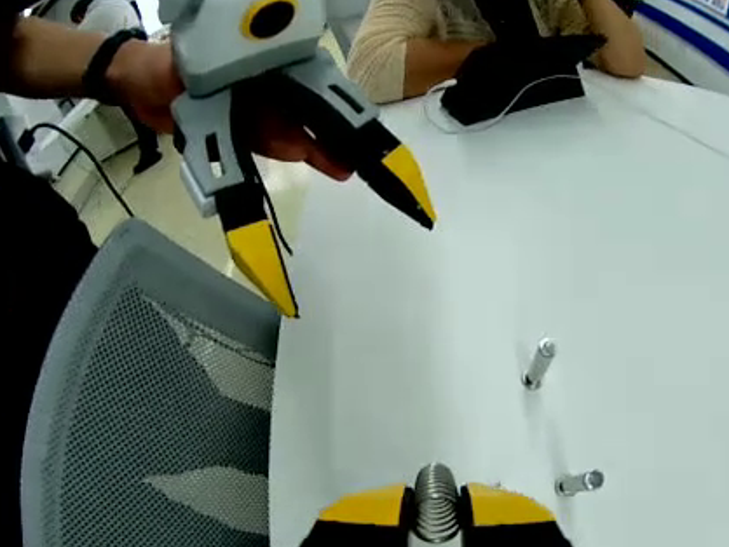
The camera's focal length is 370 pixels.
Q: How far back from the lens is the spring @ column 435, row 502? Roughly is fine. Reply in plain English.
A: Roughly 0.10 metres from the viewpoint.
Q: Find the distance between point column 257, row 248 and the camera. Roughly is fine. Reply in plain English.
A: I'd estimate 0.16 metres.
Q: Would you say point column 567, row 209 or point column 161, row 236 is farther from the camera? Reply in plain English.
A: I'd go with point column 567, row 209.
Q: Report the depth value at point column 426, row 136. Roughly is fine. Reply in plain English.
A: I'd say 0.44 metres.
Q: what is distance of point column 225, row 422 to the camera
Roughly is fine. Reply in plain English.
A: Looks like 0.28 metres.
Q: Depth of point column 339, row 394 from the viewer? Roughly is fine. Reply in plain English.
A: 0.27 metres, roughly.
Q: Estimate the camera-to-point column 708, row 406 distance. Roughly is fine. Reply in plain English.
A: The depth is 0.18 metres.
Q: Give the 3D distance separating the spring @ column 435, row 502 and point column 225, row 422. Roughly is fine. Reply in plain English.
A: Roughly 0.24 metres in a straight line.
